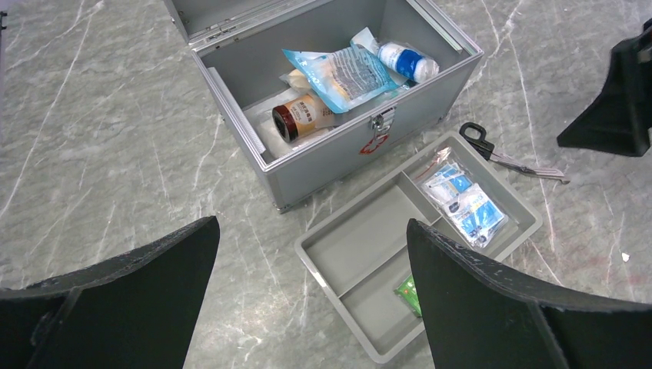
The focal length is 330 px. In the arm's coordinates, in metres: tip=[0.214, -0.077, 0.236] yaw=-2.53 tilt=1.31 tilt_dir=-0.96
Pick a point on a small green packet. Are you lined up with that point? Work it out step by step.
Small green packet: at (406, 291)
Going straight down, the gripper lands at: (314, 290)
Gap right in the image ≈ 0.095 m
Gap up in the image ≈ -0.003 m
Image right, in the arm's axes = (cos(yaw), sin(yaw)) = (cos(-2.53), sin(-2.53)) = (-0.819, -0.574)
Image up, in the arm's axes = (-sin(yaw), cos(yaw)) = (0.574, -0.819)
Move = gap right * image right + gap up * image up = 0.095 * (-0.819, -0.574) + (-0.003) * (0.574, -0.819) = (-0.080, -0.052) m
New position = tip + move = (0.214, -0.077) + (-0.080, -0.052) = (0.134, -0.129) m
Distance to move = sqrt((-0.080)^2 + (-0.052)^2) = 0.095 m
Lined up (within 0.02 m)? 0.095 >= 0.02, so no
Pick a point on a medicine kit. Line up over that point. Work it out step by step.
Medicine kit: at (238, 32)
Going straight down, the gripper lands at: (314, 290)
Gap right in the image ≈ -0.084 m
Gap up in the image ≈ 0.239 m
Image right, in the arm's axes = (cos(yaw), sin(yaw)) = (cos(-2.53), sin(-2.53)) = (-0.819, -0.574)
Image up, in the arm's axes = (-sin(yaw), cos(yaw)) = (0.574, -0.819)
Move = gap right * image right + gap up * image up = -0.084 * (-0.819, -0.574) + 0.239 * (0.574, -0.819) = (0.206, -0.148) m
New position = tip + move = (0.214, -0.077) + (0.206, -0.148) = (0.420, -0.225) m
Distance to move = sqrt(0.206^2 + (-0.148)^2) = 0.254 m
Lined up before moving (within 0.02 m)? 0.254 >= 0.02, so no
